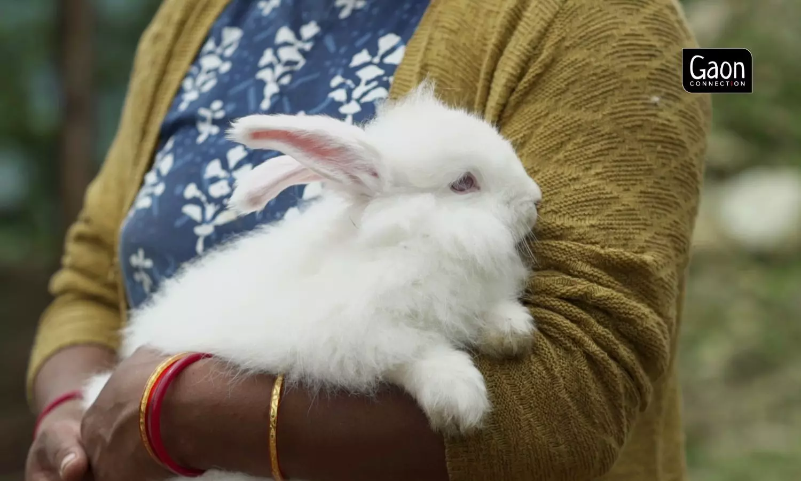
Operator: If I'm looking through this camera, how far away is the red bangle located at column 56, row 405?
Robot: 869 mm.
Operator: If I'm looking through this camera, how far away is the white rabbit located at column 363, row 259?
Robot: 722 mm.
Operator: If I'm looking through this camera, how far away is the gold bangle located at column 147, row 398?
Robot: 711 mm.
